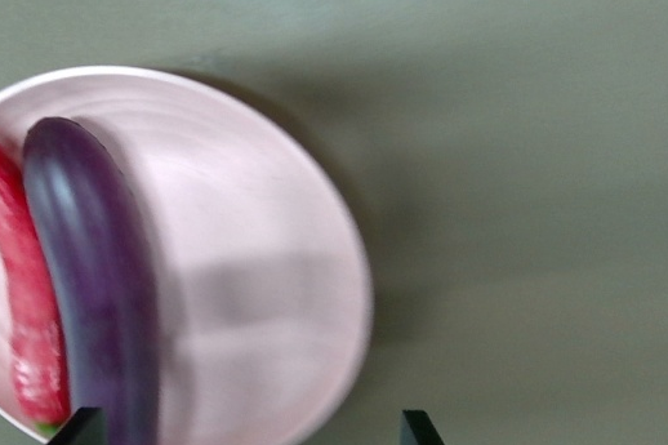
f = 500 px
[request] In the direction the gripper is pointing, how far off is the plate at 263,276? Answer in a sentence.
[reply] To be level with the plate at 263,276, the gripper must still advance 68 mm.
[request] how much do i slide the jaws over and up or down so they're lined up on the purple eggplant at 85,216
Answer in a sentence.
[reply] The in-plane displacement between the gripper axis and the purple eggplant at 85,216 amounts to 63 mm left and 66 mm up.
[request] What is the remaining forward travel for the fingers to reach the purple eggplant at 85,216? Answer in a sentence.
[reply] Depth-wise, along the approach, the purple eggplant at 85,216 lies in front of the fingers by 23 mm.
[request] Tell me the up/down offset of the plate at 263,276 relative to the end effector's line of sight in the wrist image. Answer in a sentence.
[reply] The end-effector-frame vertical offset from the gripper line to the plate at 263,276 comes out to 36 mm up.
